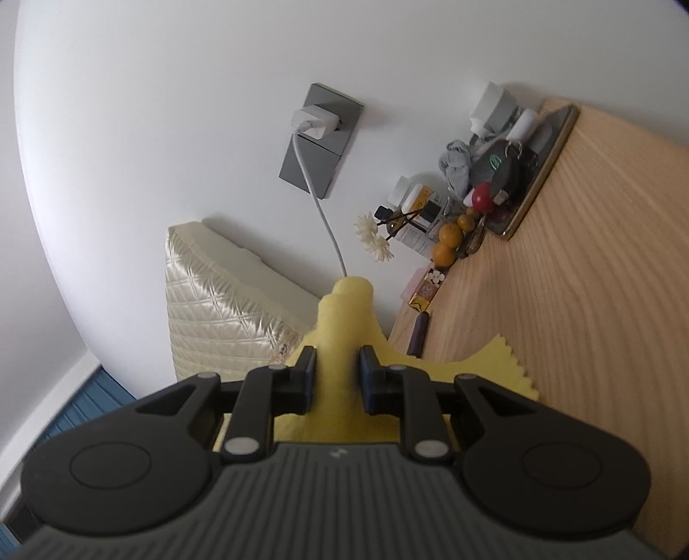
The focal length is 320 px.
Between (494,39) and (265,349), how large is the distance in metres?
0.62

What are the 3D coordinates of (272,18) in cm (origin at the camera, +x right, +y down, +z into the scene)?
(-9.1, -38.2, 35.6)

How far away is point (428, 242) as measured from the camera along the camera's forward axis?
1.446 ft

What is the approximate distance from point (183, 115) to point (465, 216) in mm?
532

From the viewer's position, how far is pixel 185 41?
41.6cm

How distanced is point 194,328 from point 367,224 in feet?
1.63

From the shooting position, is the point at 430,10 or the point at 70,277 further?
the point at 70,277

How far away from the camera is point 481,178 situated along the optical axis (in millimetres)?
305

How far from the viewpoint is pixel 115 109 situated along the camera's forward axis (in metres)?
0.57

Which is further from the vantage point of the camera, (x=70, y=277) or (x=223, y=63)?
(x=70, y=277)

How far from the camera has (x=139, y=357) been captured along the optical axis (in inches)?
58.44

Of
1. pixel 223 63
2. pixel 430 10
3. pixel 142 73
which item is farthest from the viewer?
pixel 142 73

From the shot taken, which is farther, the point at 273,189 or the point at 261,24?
the point at 273,189

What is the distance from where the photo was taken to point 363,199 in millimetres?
490

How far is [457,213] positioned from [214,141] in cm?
44.1

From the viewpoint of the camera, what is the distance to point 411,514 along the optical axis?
3.9cm

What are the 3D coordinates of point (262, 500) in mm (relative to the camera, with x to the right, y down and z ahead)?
(-11, 35, 41)

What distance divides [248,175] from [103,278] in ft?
3.34

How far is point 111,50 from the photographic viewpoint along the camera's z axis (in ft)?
1.52

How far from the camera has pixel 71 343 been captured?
2.22 meters

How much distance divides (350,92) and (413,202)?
0.586 feet

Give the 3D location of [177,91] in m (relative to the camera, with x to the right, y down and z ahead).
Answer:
(-0.299, -0.353, 0.488)

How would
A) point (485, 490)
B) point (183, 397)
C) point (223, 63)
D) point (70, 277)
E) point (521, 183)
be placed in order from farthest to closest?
point (70, 277) → point (223, 63) → point (521, 183) → point (183, 397) → point (485, 490)
